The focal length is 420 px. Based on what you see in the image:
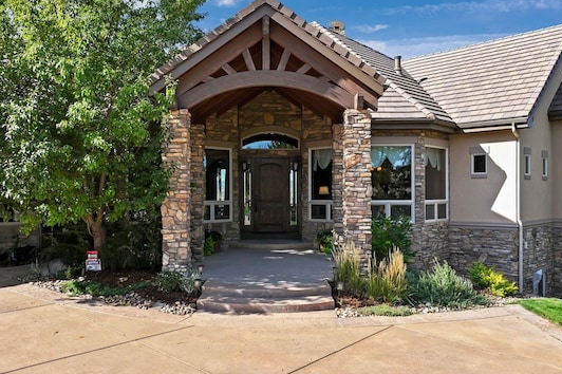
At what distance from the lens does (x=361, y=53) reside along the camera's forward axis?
12.9m

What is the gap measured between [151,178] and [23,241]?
5.62m

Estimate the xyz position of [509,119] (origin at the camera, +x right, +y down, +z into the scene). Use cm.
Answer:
(527, -155, 986)

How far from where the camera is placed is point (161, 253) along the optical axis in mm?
8573

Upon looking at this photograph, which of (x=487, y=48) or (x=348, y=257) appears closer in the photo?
(x=348, y=257)

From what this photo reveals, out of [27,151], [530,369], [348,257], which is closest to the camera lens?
[530,369]

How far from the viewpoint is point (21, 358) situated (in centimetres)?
465

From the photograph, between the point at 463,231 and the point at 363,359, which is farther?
the point at 463,231

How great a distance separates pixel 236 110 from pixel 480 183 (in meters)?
6.53

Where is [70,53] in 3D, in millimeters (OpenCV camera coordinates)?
(-3736, -2368, 7380)

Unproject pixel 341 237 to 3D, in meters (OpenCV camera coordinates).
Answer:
(1.39, 1.15, 9.76)

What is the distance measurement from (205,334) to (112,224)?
190 inches

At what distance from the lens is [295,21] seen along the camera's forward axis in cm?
762

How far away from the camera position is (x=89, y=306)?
22.3ft

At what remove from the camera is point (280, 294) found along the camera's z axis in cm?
698

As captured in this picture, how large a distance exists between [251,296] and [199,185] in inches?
149

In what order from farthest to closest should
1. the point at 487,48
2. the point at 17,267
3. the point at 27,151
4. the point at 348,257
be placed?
the point at 487,48, the point at 17,267, the point at 348,257, the point at 27,151

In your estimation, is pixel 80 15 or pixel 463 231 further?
pixel 463 231

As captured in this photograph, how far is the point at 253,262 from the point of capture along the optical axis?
30.3 feet

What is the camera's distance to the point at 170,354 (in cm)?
485

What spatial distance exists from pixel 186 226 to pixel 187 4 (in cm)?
606

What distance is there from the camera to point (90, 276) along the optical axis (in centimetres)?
840

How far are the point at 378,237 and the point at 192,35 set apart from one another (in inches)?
274
